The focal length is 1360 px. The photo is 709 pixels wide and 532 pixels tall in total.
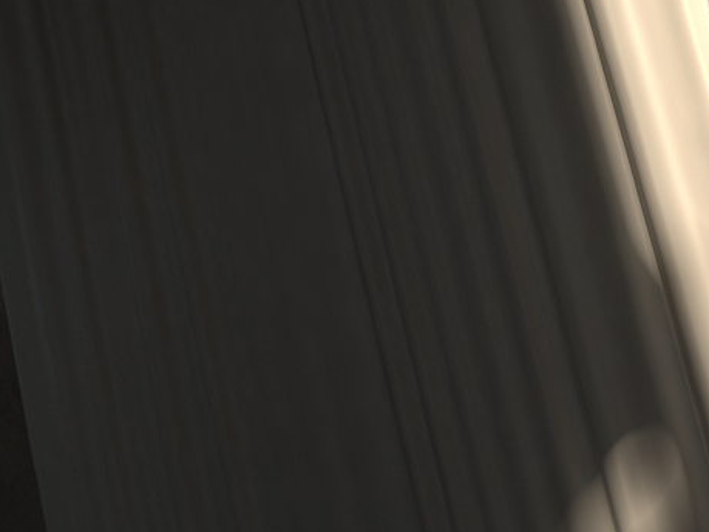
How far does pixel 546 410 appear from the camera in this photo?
270 inches

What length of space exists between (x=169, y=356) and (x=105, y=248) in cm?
82

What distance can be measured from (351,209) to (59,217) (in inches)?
86.0

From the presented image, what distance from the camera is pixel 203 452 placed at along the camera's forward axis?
7.94 metres

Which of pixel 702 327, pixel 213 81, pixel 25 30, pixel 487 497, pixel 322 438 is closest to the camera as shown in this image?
pixel 702 327

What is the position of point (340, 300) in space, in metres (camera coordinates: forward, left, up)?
(7.51, 0.08, -0.20)

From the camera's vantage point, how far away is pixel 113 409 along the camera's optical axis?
26.9 ft

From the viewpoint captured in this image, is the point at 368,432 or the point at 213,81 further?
the point at 213,81

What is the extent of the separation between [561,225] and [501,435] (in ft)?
3.67

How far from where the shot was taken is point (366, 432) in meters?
7.37

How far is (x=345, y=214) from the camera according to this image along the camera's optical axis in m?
7.59

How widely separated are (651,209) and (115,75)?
3482mm

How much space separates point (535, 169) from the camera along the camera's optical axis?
699cm

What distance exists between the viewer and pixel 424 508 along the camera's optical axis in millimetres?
7131

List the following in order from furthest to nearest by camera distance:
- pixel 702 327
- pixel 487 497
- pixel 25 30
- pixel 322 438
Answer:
pixel 25 30, pixel 322 438, pixel 487 497, pixel 702 327

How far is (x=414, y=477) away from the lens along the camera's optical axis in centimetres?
717

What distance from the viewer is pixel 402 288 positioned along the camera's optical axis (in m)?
7.28

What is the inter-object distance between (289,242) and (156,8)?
1750 mm

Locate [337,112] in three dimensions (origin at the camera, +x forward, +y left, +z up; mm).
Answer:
(7569, 98, 845)

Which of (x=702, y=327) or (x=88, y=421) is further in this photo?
(x=88, y=421)

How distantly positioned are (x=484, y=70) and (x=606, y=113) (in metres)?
0.72

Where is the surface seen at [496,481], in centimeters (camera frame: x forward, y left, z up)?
(702, -73, -112)

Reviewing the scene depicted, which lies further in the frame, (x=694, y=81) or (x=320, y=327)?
(x=320, y=327)
